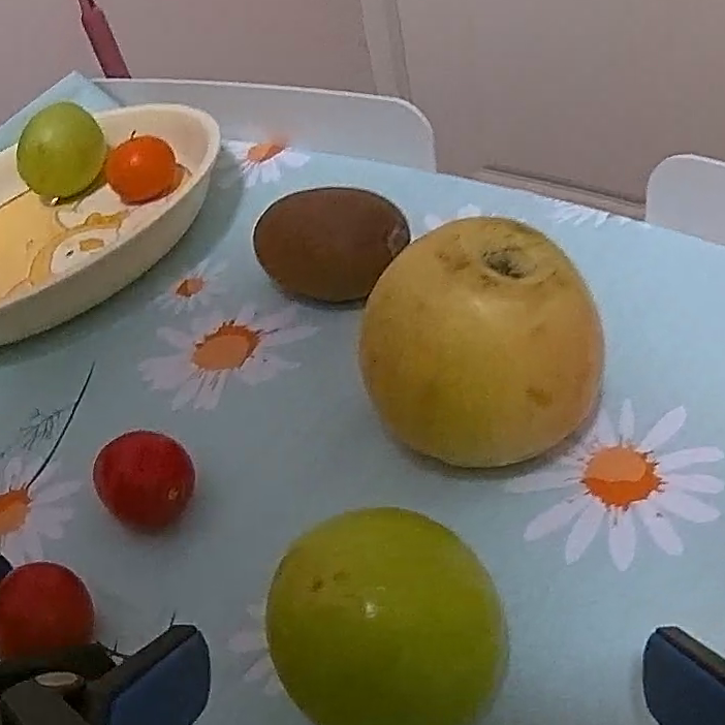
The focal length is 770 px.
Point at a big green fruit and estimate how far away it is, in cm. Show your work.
Pixel: (384, 630)
Endpoints: (266, 641), (504, 619)
Span in the image = sqrt((504 - 266)**2 + (641 - 619)**2) = 239 px
True span ~ 5.0 cm
Depth = focal length * true span / span in the image = 770 * 5.0 / 239 = 16.1 cm
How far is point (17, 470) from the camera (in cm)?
25.9
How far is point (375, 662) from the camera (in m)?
0.146
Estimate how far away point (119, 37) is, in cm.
90.3
